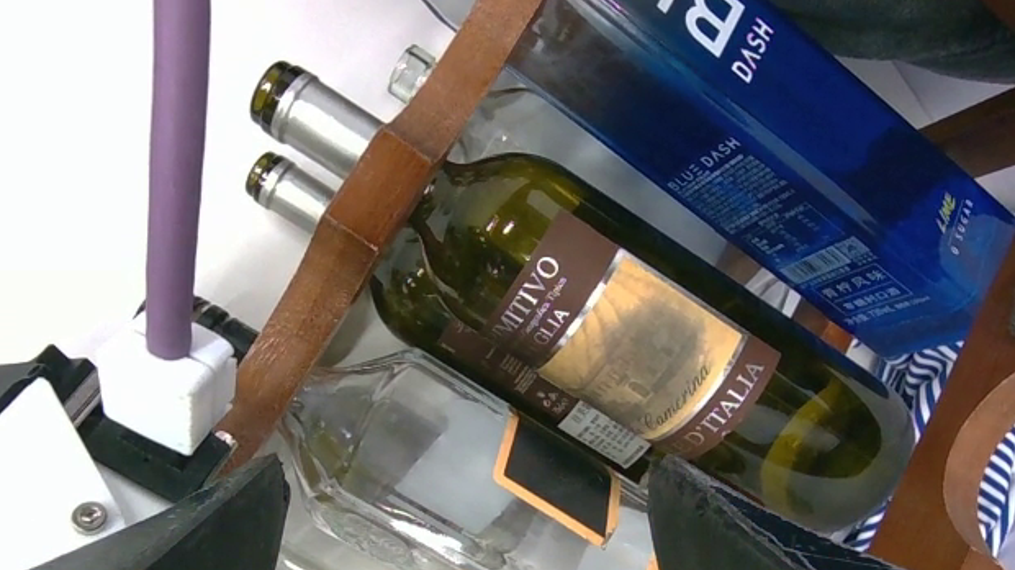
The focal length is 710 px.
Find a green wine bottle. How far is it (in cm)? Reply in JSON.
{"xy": [573, 285], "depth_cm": 26.2}
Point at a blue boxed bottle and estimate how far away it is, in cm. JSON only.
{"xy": [685, 76], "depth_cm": 26.0}
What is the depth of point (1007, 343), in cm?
24.1
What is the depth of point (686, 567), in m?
0.121
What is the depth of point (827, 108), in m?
0.275
